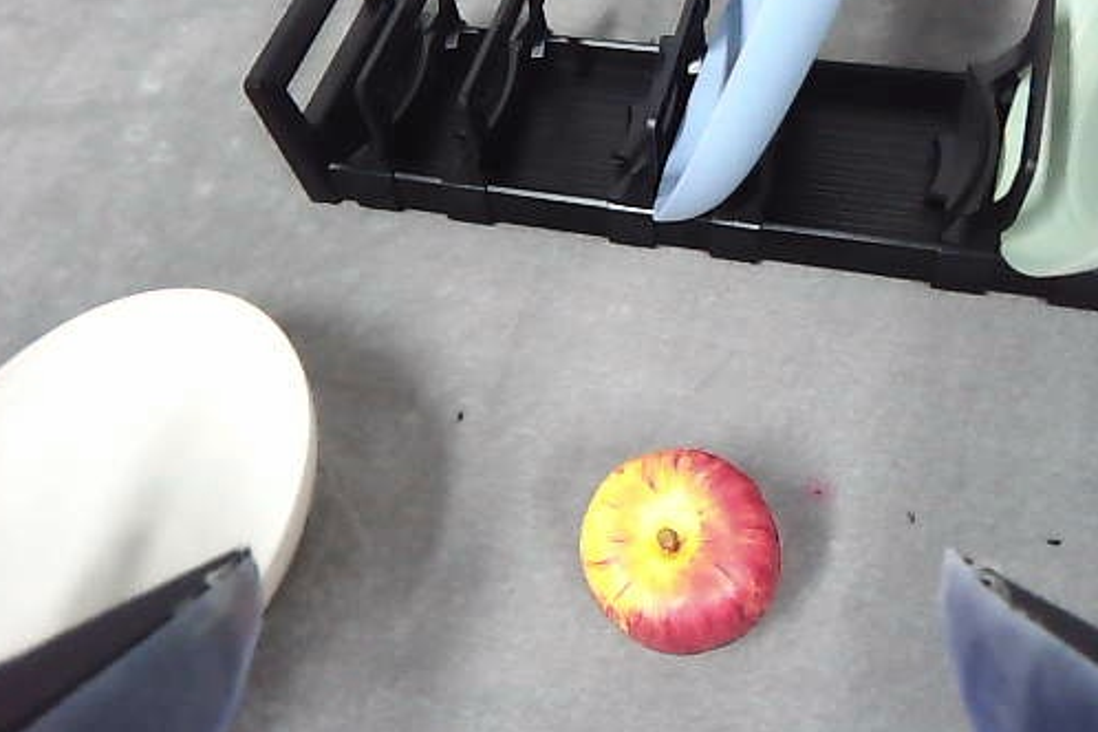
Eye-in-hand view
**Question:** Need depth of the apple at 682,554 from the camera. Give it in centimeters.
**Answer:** 33.8cm.

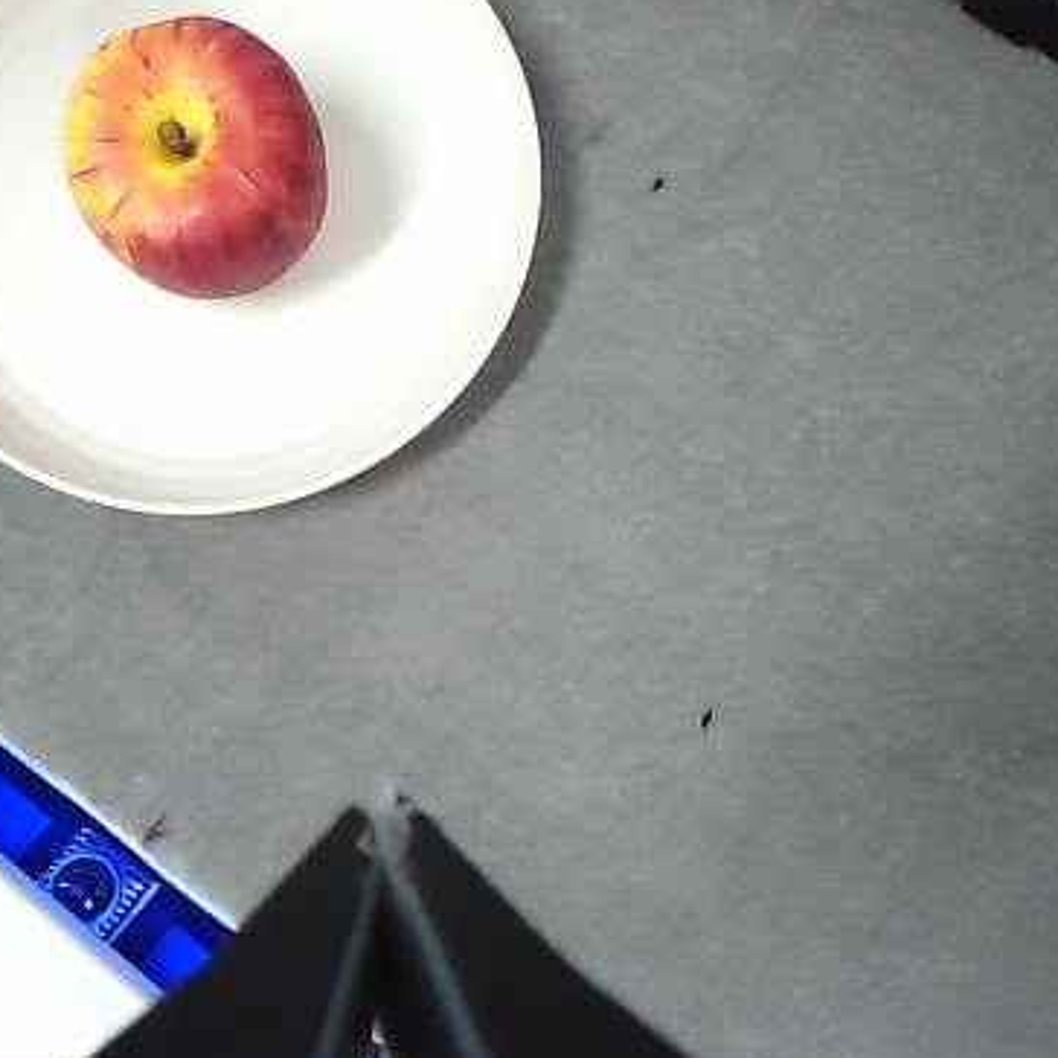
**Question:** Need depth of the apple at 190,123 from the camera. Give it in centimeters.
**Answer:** 34.1cm.

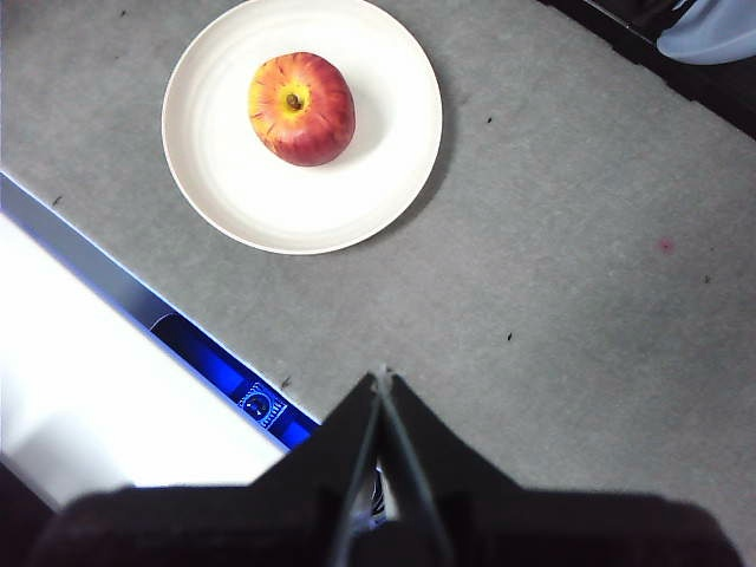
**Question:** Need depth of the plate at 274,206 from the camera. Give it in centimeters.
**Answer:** 38.8cm.

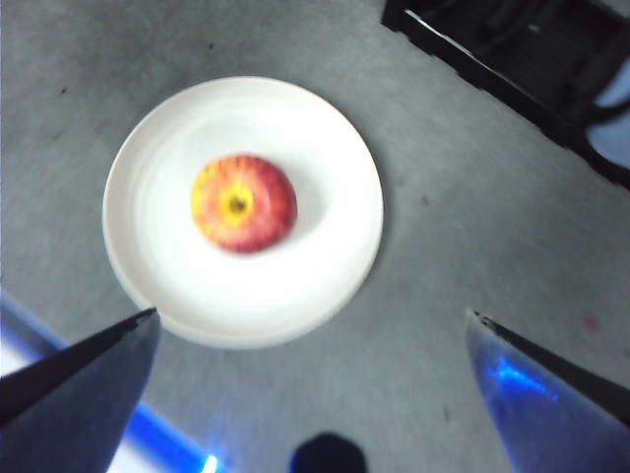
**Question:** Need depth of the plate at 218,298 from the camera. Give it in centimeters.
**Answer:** 32.8cm.

